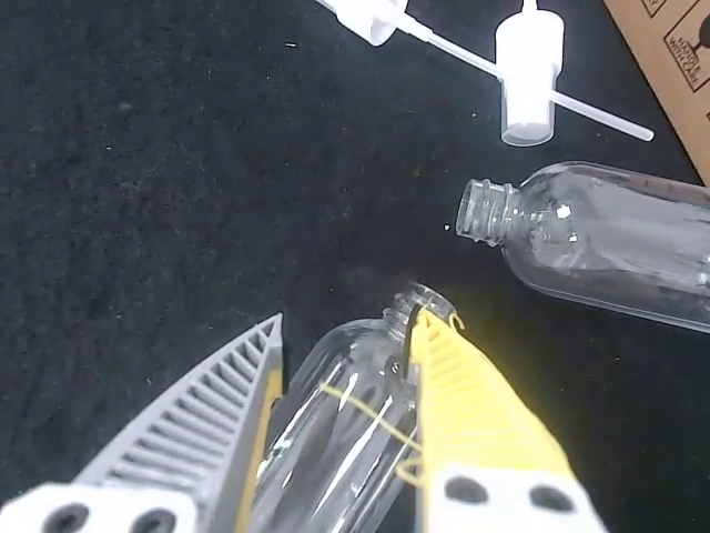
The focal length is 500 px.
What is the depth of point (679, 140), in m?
0.19
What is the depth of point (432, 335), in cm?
12.1
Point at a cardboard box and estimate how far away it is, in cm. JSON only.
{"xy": [667, 32], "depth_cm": 17.9}
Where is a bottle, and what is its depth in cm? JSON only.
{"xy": [615, 239], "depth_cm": 13.9}
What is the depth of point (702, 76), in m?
0.17
